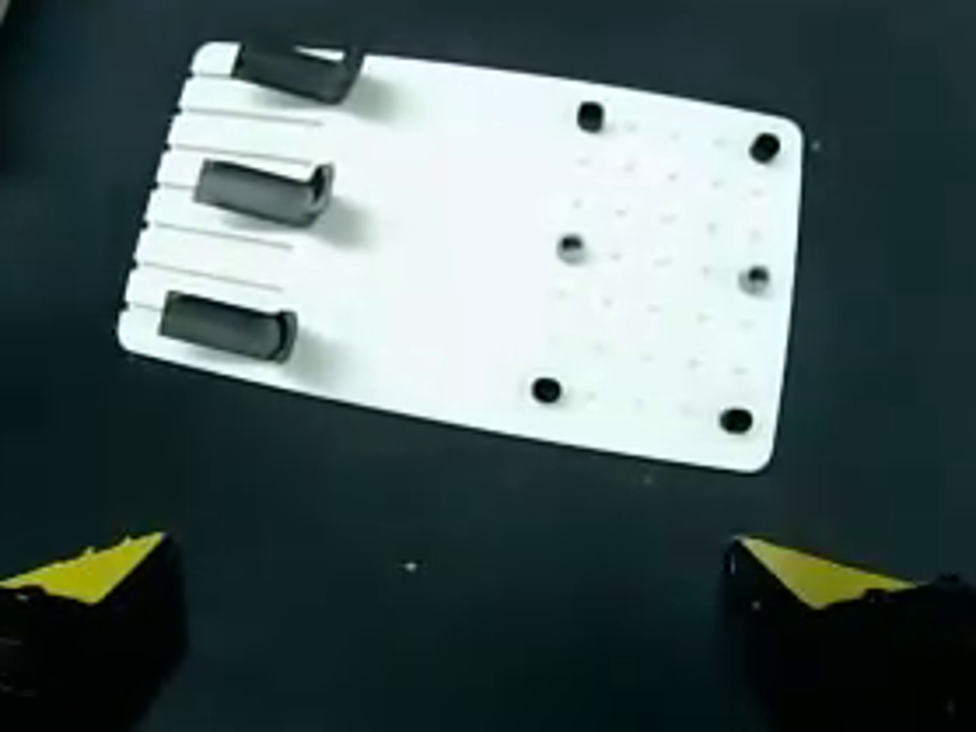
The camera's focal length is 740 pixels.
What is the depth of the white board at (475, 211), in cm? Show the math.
Actual size ≈ 15.9 cm
Endpoints: (439, 420), (501, 71)
Apparent size = √((501 − 439)² + (420 − 71)²) = 354 px
Distance from the camera = focal length × actual size / apparent size = 740 × 15.9 / 354 = 33.2 cm
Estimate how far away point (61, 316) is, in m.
0.340
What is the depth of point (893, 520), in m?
0.278
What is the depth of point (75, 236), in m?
0.348
